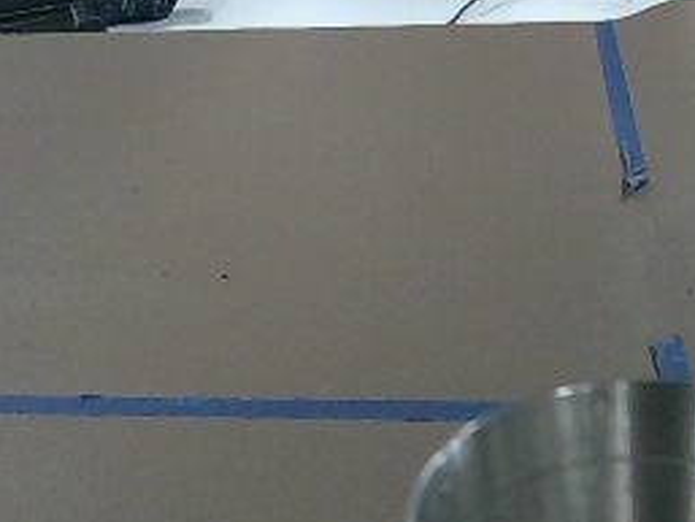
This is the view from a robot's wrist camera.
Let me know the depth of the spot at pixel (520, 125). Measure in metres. 0.552 m
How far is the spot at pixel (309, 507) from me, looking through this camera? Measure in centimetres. 31.3 cm
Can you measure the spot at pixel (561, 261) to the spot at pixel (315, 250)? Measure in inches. 3.4 in
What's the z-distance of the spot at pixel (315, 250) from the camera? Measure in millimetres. 450 mm
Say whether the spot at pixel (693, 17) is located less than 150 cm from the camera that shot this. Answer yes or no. yes
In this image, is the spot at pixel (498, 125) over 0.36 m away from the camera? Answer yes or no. yes
